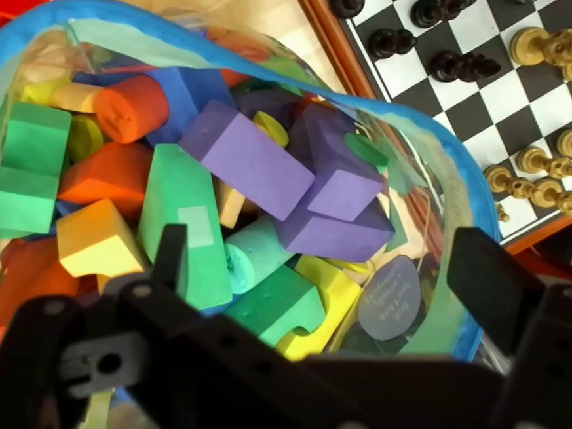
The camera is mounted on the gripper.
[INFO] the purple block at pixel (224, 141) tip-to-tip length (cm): 8
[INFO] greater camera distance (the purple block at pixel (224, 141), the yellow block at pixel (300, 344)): yellow block
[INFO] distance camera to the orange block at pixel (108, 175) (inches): 12
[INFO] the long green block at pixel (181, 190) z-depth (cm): 30
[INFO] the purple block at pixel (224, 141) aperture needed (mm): 35
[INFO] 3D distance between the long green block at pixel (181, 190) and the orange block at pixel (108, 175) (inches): 2
